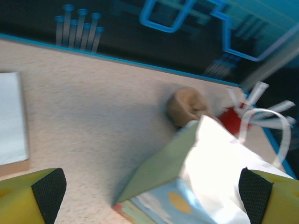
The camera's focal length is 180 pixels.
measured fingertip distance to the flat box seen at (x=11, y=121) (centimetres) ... 36
